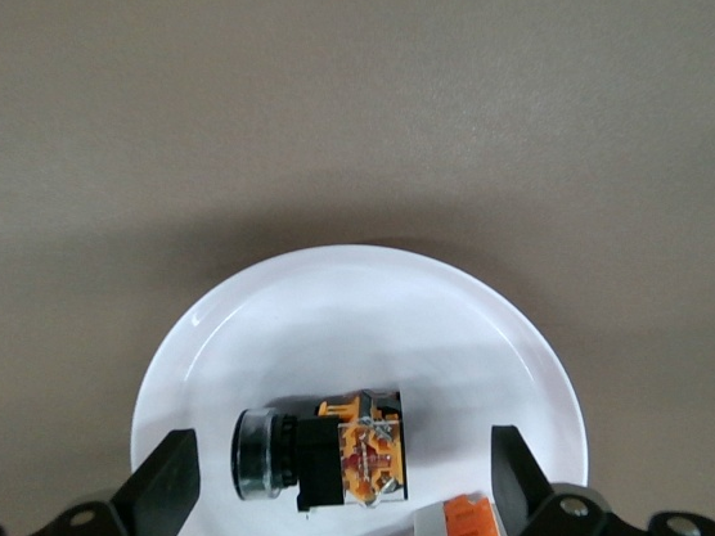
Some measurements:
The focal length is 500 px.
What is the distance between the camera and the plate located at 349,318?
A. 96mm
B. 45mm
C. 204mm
C
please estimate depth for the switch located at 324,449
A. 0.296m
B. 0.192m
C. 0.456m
B
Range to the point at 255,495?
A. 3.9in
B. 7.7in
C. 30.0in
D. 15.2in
B
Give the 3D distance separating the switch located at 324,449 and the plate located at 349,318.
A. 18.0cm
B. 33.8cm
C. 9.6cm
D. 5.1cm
D
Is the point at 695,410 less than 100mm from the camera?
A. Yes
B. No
B
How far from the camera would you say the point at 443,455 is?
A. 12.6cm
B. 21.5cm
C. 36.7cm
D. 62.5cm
B
